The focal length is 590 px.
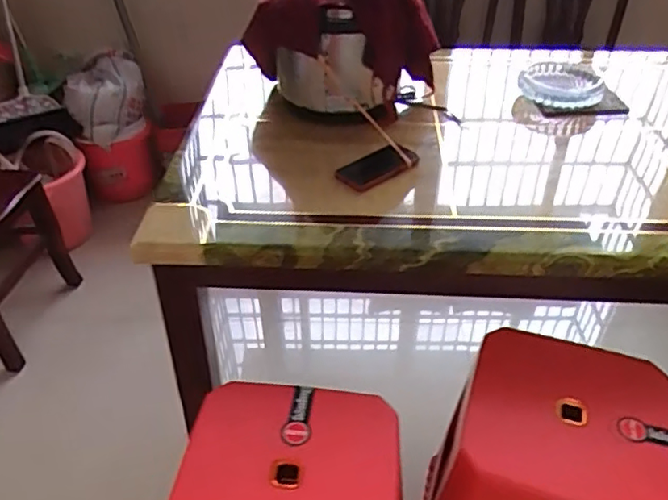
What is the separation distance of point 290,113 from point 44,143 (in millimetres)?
1405

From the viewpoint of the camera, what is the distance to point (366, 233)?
1041 mm

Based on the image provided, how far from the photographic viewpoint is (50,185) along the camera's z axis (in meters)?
2.296

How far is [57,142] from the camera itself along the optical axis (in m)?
2.358

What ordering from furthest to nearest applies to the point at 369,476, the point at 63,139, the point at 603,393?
the point at 63,139, the point at 603,393, the point at 369,476

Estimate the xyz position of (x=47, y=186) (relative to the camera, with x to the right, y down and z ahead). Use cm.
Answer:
(-111.3, -24.6, 230.7)

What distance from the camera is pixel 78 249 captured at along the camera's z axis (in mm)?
2364

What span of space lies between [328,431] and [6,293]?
1.793 metres

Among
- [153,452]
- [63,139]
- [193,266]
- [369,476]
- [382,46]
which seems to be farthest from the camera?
[63,139]

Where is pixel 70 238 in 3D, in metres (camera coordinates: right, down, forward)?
(-1.040, -0.046, 2.348)

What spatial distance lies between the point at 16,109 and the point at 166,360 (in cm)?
118.0

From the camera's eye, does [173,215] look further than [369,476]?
Yes

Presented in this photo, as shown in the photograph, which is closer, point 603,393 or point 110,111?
point 603,393

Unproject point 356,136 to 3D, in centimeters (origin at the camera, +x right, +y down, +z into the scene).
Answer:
(5.3, -26.0, 136.2)

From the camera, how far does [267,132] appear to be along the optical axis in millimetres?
1440

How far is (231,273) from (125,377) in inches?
47.20

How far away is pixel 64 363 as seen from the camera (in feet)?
6.986

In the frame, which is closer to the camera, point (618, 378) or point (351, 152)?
point (618, 378)

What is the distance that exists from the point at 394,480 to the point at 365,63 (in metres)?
0.841

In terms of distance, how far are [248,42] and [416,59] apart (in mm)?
416

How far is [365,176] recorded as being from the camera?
1217mm

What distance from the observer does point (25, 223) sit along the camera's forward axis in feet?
6.586

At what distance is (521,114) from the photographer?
1454mm
